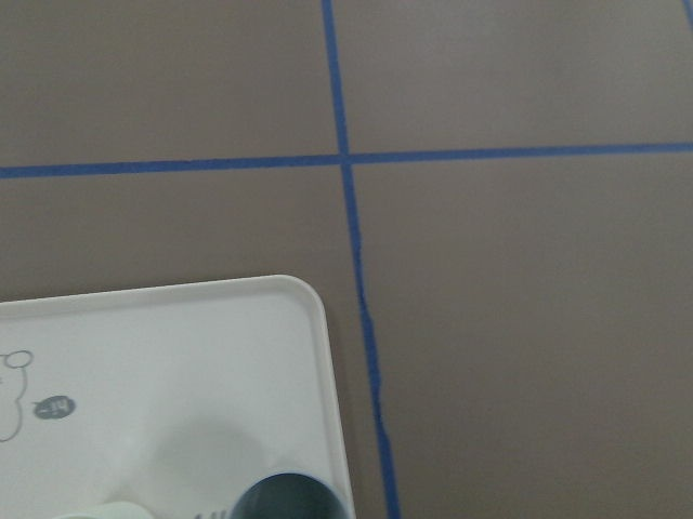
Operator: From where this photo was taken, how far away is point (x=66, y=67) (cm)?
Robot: The camera is 42.9 cm from point (x=66, y=67).
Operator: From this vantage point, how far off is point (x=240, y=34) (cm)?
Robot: It's about 45.9 cm away.
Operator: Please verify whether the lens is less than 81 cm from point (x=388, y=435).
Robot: Yes
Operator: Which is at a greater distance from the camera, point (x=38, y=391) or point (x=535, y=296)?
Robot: Point (x=535, y=296) is further away.
